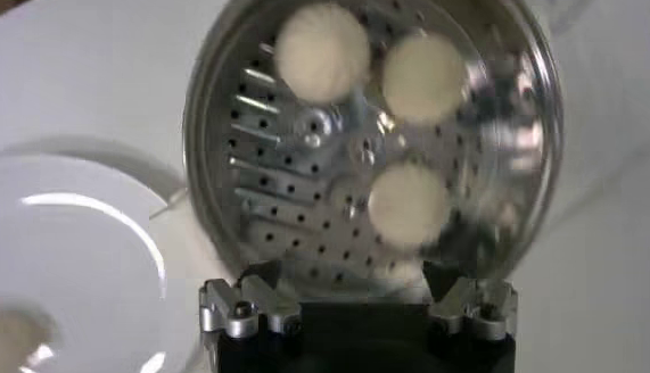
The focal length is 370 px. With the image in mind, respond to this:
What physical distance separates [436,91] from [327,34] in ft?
0.323

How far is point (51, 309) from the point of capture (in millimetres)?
433

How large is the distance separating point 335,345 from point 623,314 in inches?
29.05

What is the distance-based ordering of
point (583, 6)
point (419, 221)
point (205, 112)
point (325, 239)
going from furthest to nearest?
1. point (583, 6)
2. point (325, 239)
3. point (419, 221)
4. point (205, 112)

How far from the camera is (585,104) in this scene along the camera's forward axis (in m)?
0.562

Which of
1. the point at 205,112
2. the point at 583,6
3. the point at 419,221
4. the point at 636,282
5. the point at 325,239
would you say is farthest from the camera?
the point at 636,282

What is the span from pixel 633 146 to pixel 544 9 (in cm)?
28.0

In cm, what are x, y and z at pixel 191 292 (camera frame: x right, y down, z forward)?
(-15.8, 12.6, 44.9)

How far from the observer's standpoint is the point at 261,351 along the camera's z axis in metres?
0.136

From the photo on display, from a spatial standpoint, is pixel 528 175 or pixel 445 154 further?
pixel 445 154

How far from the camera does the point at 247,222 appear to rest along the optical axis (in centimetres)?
32.6

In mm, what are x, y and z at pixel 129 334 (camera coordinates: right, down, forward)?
(-235, 178, 454)

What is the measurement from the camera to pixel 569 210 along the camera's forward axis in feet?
1.912

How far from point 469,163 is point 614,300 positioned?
1.646ft

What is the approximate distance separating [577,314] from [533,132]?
46.8 centimetres

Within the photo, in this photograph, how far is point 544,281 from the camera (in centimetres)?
58.8

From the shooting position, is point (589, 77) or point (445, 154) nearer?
point (445, 154)

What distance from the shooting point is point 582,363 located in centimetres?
63.2

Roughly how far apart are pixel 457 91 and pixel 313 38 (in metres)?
0.126

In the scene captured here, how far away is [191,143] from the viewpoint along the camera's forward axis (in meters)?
0.239

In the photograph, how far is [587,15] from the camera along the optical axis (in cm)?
53.9

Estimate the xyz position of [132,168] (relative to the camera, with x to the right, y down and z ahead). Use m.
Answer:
(-0.221, -0.020, 0.432)

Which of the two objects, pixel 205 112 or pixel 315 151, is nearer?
pixel 205 112
